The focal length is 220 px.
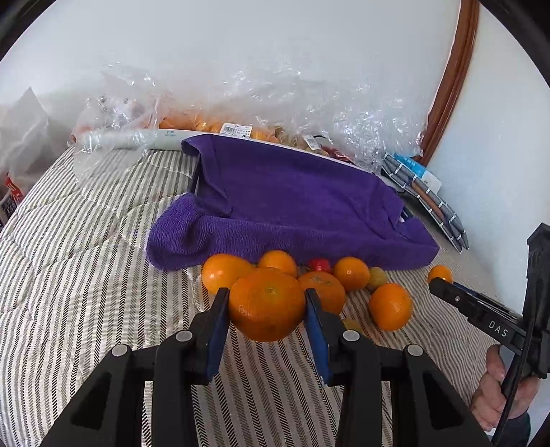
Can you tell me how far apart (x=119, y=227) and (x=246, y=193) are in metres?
0.15

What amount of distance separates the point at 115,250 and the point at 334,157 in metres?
0.42

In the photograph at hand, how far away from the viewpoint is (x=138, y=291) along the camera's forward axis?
13.2 centimetres

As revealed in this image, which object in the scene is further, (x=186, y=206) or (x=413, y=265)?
(x=413, y=265)

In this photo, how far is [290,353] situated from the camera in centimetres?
13.3

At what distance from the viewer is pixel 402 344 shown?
15.7cm

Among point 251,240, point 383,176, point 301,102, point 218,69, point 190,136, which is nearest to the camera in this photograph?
point 251,240

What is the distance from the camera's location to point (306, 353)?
0.14m

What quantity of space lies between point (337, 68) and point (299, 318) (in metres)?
0.55

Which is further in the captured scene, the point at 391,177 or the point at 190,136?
the point at 391,177

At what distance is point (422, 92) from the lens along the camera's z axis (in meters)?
0.50

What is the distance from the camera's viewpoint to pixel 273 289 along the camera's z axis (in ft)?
0.34

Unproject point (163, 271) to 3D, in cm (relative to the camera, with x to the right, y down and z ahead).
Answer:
(-8.7, 3.6, 15.3)

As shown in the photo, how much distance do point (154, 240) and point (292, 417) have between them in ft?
0.50

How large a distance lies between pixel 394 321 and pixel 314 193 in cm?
21.2

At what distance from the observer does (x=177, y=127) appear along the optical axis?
345 millimetres

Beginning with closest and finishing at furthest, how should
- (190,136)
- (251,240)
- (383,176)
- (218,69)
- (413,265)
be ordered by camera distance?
(251,240) → (413,265) → (190,136) → (218,69) → (383,176)

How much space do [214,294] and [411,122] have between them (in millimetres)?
475

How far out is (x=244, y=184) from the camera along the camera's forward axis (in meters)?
0.28

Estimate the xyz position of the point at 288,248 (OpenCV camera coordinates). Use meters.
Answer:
(0.012, 0.021, 0.183)

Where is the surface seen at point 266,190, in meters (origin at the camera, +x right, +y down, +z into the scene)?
(-0.010, -0.043, 0.283)

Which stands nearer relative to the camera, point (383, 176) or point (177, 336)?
point (177, 336)

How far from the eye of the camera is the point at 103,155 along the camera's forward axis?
250 millimetres
